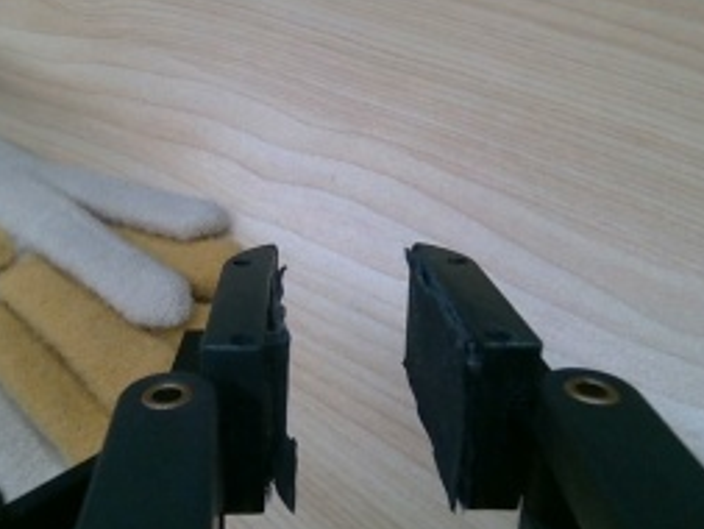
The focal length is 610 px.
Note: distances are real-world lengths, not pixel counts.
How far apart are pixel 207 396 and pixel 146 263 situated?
0.119 m

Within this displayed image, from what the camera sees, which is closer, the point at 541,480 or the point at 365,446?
the point at 541,480

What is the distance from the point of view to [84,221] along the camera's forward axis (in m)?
0.182

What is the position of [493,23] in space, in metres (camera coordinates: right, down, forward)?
(0.054, -0.092, 0.236)

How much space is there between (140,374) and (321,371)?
0.051m

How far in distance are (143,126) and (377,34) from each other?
10.0 cm

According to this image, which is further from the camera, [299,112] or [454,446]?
[299,112]

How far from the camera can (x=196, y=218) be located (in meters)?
0.196

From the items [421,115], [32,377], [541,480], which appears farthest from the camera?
[421,115]

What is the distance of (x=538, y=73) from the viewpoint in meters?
0.221

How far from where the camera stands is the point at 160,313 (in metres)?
0.168

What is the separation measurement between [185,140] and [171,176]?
0.017 meters

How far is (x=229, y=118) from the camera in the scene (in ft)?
0.747

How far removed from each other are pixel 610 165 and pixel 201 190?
0.446 ft

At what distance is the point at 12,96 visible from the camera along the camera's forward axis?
249 millimetres

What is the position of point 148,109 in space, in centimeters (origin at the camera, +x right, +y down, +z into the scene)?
(-8.2, -6.2, 23.5)

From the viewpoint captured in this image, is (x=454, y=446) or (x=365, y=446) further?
(x=365, y=446)

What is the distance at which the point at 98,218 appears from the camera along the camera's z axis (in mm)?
199

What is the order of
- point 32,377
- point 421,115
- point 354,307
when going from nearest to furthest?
point 32,377, point 354,307, point 421,115

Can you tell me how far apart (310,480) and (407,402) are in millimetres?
34

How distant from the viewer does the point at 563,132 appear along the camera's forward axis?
20.8cm

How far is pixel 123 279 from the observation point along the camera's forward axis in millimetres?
172

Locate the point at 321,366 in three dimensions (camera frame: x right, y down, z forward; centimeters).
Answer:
(-0.9, 2.9, 17.6)
